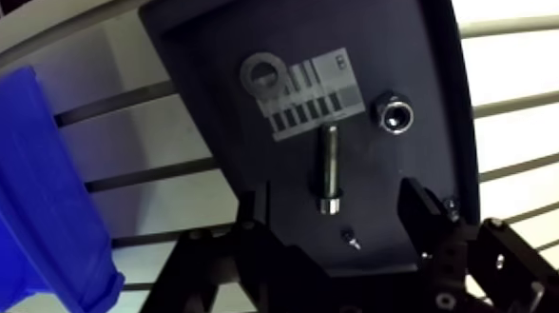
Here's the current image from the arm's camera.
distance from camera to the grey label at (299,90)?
I'd estimate 18 cm.
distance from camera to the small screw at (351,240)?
I'd estimate 22 cm.
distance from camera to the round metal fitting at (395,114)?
I'd estimate 18 cm.
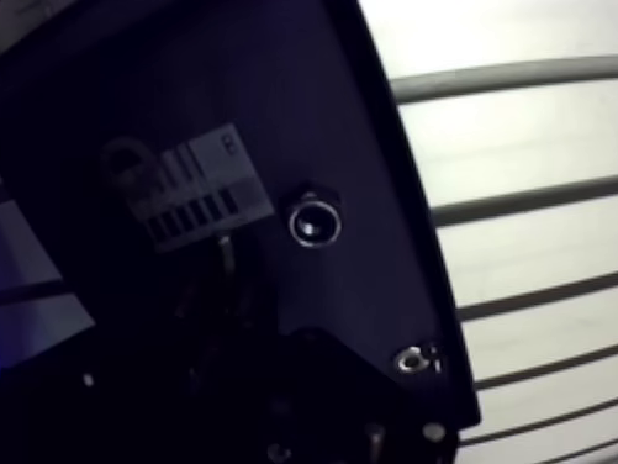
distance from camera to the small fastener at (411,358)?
I'd estimate 20 cm.
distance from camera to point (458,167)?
I'd estimate 16 cm.
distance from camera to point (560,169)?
I'd estimate 16 cm.
